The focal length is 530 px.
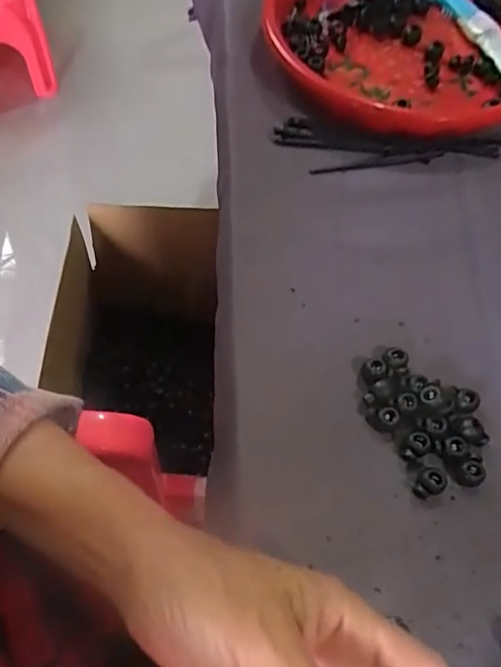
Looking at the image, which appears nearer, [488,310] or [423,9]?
[488,310]

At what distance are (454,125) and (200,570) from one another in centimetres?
44.5

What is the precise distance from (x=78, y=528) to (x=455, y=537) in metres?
0.219

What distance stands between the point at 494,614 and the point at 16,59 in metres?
1.378

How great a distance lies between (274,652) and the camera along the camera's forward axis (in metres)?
0.174

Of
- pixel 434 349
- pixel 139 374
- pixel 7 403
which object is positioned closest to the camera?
pixel 7 403

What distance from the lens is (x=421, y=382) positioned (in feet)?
1.181

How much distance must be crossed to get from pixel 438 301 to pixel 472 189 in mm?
121

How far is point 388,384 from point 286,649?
20.9cm

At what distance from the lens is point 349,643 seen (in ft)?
0.647

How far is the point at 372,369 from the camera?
1.193 ft

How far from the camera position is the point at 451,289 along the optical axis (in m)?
0.415

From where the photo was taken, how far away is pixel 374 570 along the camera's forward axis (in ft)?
0.980

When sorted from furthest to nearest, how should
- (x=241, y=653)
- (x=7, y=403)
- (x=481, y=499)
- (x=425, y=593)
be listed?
1. (x=481, y=499)
2. (x=425, y=593)
3. (x=7, y=403)
4. (x=241, y=653)

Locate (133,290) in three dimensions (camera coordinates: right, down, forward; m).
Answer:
(-0.191, -0.064, 0.855)

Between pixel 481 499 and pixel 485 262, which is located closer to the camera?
pixel 481 499

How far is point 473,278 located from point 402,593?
0.233 metres

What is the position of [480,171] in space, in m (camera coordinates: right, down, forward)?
(0.179, -0.123, 0.493)

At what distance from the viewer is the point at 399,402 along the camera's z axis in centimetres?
35.1

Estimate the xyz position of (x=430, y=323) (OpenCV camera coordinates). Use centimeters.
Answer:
(12.0, -0.2, 39.8)

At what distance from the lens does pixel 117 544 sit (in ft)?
0.677

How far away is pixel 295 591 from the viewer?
0.199 metres

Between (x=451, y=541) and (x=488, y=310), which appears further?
(x=488, y=310)
